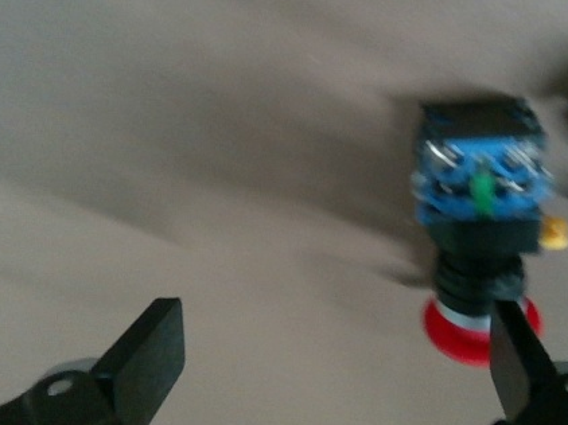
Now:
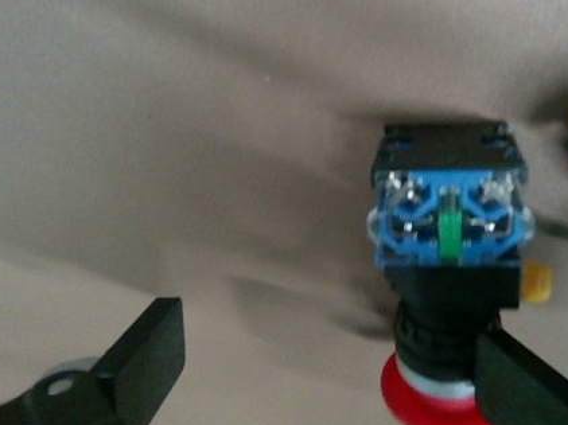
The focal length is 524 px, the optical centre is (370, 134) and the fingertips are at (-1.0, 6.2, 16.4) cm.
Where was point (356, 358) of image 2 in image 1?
[398, 303]
